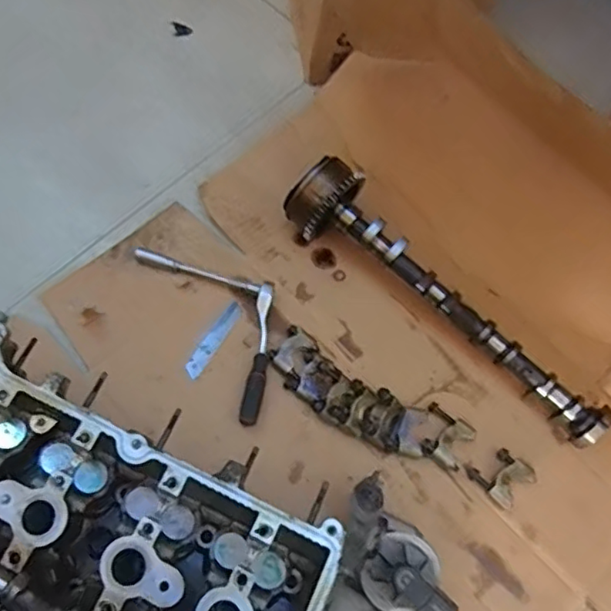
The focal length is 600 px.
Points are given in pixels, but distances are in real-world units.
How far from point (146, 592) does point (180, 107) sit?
610 mm

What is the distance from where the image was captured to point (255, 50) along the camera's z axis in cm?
81.9

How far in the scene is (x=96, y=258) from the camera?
0.642m

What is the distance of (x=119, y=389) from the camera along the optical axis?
57.5 cm

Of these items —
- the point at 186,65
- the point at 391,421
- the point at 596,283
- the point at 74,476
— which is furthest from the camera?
the point at 186,65

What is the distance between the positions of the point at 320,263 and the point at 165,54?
0.380 m

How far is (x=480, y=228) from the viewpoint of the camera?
2.258 ft

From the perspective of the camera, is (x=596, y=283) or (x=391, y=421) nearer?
(x=391, y=421)

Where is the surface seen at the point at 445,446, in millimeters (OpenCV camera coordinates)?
(132, 136, 593)

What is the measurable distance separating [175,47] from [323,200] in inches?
14.23

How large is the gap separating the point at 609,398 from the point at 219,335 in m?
0.407

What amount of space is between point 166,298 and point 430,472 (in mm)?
318

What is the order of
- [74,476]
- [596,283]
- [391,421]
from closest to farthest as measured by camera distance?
[74,476] → [391,421] → [596,283]

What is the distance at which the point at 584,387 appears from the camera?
666 mm

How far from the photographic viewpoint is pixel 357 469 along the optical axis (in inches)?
22.82

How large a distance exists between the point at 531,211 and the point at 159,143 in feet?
1.481

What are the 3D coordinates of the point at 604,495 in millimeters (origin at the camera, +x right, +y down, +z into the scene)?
(280, 180, 603)

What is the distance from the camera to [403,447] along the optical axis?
0.584 m

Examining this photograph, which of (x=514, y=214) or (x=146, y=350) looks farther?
(x=514, y=214)

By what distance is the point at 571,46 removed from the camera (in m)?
1.039

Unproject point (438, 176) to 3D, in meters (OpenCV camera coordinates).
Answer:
(0.145, -0.145, 0.699)

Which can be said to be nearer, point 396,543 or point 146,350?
point 396,543

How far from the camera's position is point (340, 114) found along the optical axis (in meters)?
0.712
